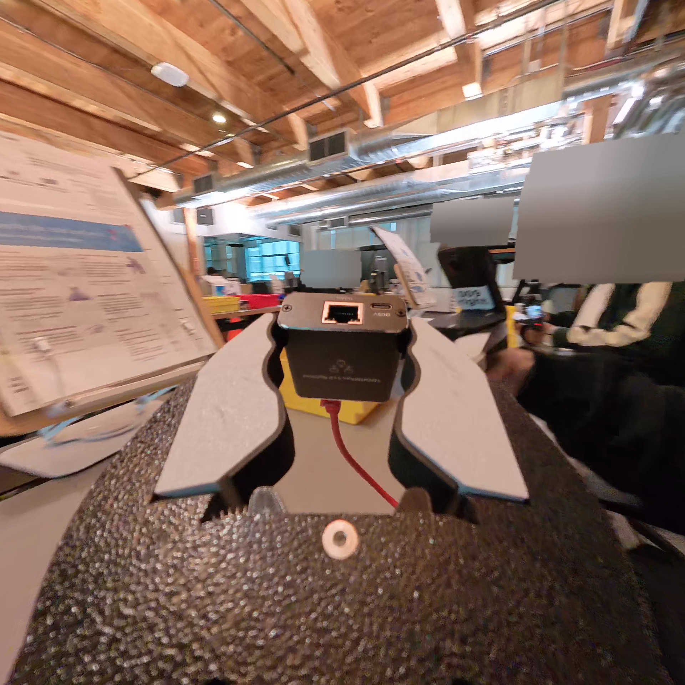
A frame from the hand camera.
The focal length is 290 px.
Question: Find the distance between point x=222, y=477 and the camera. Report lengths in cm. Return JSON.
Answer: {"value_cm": 6}

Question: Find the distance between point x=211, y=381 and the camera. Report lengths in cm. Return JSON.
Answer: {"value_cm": 9}

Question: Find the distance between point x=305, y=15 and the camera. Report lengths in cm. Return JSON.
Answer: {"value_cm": 257}

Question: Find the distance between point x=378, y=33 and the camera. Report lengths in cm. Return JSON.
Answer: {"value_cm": 293}

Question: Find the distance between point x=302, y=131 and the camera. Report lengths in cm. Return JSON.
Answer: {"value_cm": 444}

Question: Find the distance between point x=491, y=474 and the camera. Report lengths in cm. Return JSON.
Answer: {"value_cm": 6}

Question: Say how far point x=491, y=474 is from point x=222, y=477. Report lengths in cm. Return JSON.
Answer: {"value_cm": 6}

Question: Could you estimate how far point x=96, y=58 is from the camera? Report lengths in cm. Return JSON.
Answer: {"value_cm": 318}

